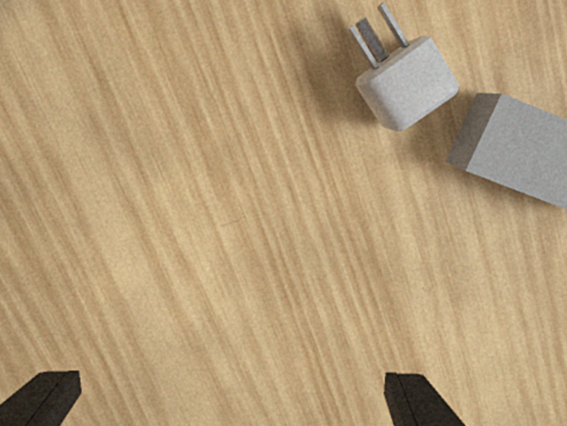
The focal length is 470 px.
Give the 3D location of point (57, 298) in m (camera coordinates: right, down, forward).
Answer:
(-0.101, 0.038, 0.212)

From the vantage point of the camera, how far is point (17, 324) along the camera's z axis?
0.215 meters

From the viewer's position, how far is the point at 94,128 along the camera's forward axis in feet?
0.632

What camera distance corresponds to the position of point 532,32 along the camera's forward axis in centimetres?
18.3

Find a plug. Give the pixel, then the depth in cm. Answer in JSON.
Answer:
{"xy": [401, 76], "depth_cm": 16.0}

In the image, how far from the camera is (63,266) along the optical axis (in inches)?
8.19

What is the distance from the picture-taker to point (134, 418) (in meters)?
0.228

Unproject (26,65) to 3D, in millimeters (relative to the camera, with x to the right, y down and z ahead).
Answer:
(-101, -58, 187)

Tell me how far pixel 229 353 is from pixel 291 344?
29mm

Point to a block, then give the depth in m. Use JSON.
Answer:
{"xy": [540, 154], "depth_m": 0.172}

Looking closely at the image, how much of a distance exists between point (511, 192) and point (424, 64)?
0.076 meters

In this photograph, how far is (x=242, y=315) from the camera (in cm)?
21.4

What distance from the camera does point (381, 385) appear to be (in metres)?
0.223

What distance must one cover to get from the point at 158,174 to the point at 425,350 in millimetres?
145

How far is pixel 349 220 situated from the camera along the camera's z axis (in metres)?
0.203
